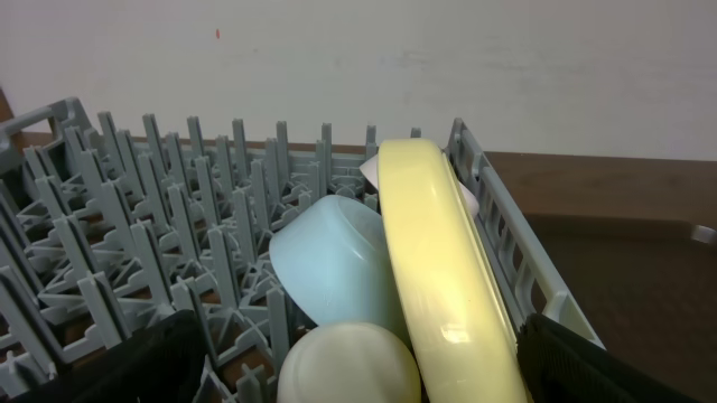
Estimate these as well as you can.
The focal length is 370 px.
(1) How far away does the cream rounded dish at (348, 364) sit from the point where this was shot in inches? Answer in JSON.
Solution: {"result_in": 5.9}
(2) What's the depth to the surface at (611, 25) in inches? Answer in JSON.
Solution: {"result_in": 20.7}
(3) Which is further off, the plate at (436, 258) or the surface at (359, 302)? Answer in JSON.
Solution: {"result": "surface at (359, 302)"}
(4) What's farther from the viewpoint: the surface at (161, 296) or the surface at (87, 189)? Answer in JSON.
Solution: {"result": "surface at (87, 189)"}
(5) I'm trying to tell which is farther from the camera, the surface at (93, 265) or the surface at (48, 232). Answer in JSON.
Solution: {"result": "surface at (48, 232)"}
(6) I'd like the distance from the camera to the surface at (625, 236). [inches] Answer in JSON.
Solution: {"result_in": 16.7}
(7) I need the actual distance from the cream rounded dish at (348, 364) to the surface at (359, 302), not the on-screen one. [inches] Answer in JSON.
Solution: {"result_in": 1.8}
